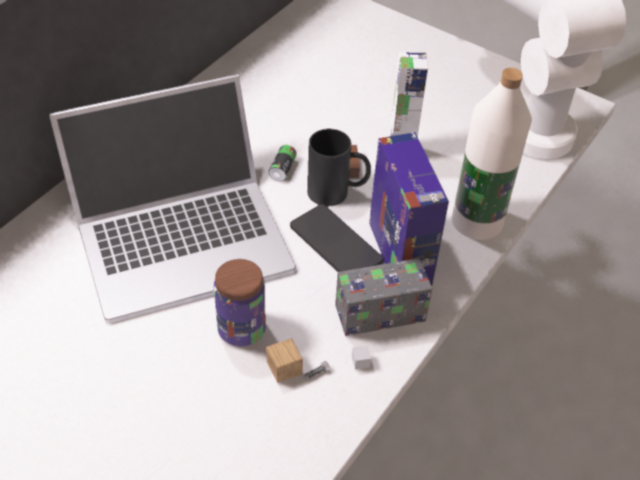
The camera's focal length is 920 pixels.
1. distance camera the spot at 218,149
Reply in plain English.
Looks like 1.53 metres.
2. Give an estimate of the distance between the box at 382,296 and the block at 361,357. Reply in plain English.
Just about 0.09 metres.
3. How far off is the block at 361,357 from whoever took this picture? Reply in plain English.
About 1.33 metres from the camera.
